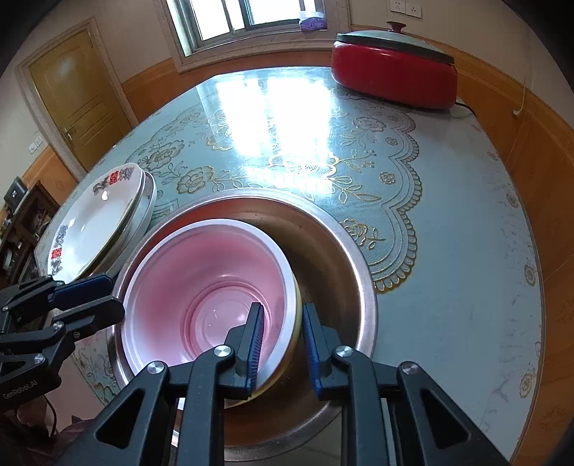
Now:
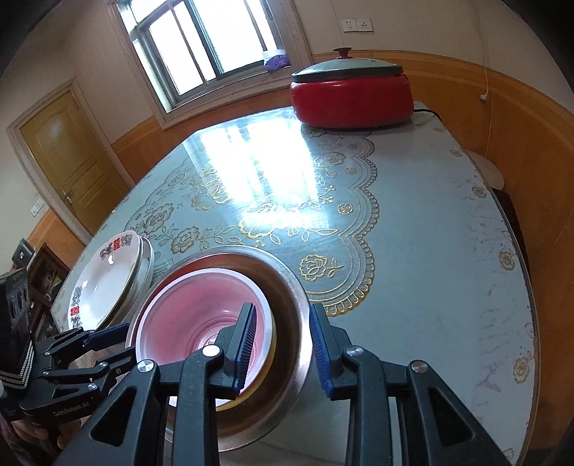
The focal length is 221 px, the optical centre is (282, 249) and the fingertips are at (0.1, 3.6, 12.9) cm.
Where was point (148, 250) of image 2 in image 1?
[150, 186]
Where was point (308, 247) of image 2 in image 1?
[346, 210]
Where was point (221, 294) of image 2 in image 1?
[234, 253]
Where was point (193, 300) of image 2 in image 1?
[199, 256]
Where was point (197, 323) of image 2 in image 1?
[203, 283]
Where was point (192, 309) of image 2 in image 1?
[198, 266]
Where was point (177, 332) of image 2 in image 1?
[176, 291]
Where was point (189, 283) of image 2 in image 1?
[196, 234]
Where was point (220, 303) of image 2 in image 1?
[232, 263]
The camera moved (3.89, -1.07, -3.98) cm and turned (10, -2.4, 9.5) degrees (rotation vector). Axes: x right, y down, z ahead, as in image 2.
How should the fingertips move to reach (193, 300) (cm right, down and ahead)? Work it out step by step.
Same point in image 1: (199, 256)
Lens distortion: too large to triangulate
Estimated depth ≈ 18.4 cm
Right of the camera ≈ -8.0 cm
Down from the camera ≈ 4.6 cm
Offset = (right, down, depth) - fingertips = (-8.0, 4.6, 18.4) - (0.1, 3.6, 12.9) = (-8.1, 1.0, 5.5) cm
Between the fingers? no
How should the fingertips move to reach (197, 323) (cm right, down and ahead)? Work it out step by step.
Same point in image 1: (203, 283)
Lens distortion: too large to triangulate
Estimated depth ≈ 18.8 cm
Right of the camera ≈ -7.9 cm
Down from the camera ≈ 6.9 cm
Offset = (right, down, depth) - fingertips = (-7.9, 6.9, 18.8) - (0.1, 3.6, 12.9) = (-8.0, 3.3, 5.9) cm
Between the fingers? no
